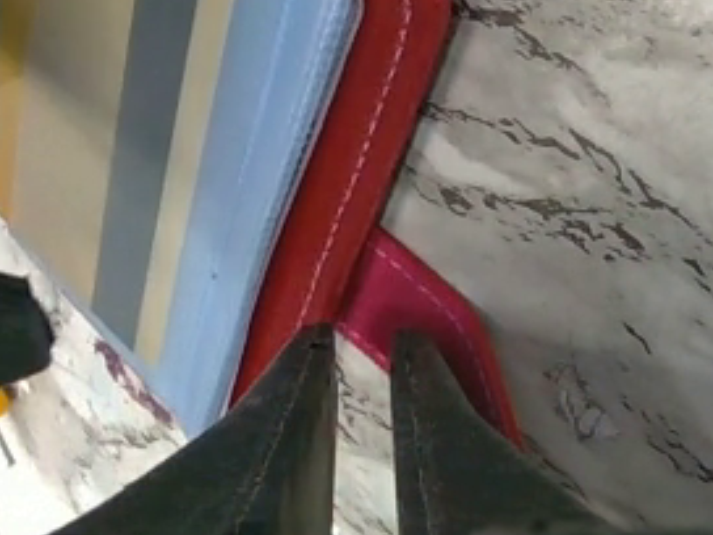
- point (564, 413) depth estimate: 13.9 cm.
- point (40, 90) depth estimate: 17.7 cm.
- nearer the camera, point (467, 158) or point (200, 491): Point (200, 491).
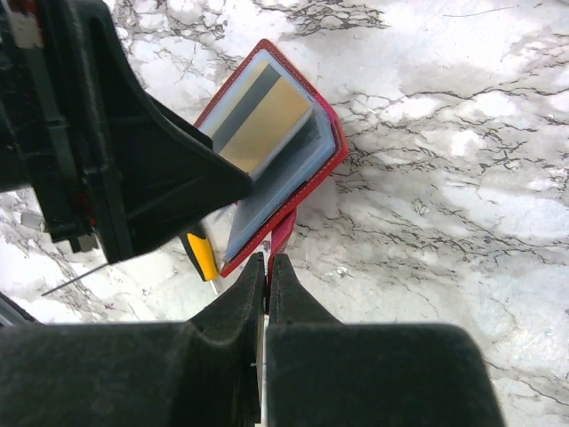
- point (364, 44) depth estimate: 22.5 cm.
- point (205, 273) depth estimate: 28.3 cm.
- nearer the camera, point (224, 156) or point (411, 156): Point (411, 156).
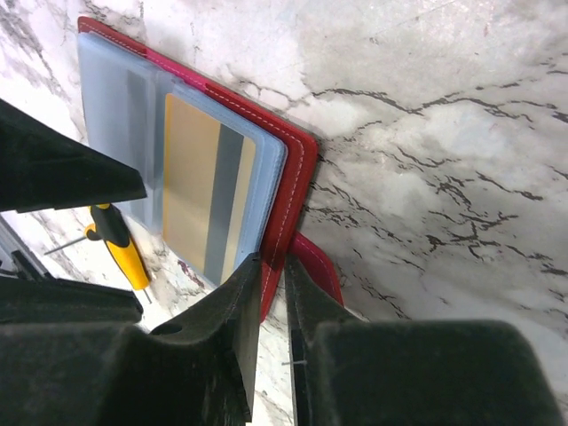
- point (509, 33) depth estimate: 8.1 cm.
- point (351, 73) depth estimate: 10.8 cm.
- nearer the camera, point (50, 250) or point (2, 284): Point (2, 284).
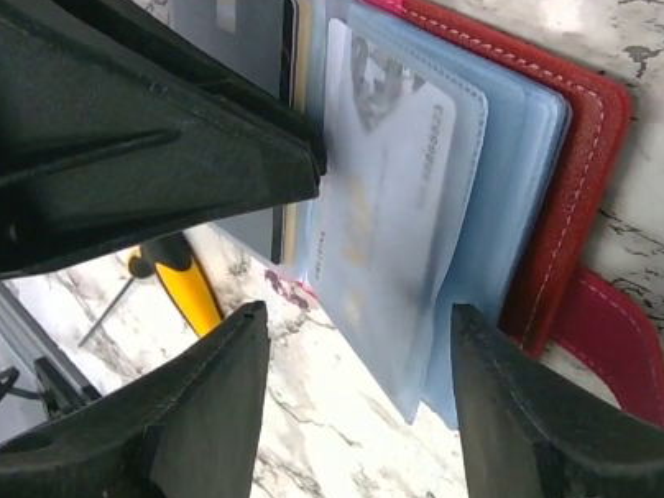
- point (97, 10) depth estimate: 16.1 cm.
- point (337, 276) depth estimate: 18.8 cm.
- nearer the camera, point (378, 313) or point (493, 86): Point (493, 86).
